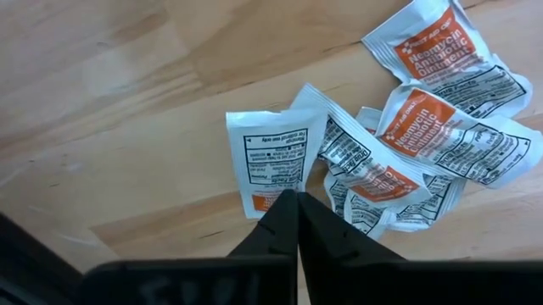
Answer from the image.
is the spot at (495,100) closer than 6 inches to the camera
Yes
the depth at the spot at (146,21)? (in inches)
Approx. 3.4 inches
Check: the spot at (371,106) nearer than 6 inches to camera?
Yes
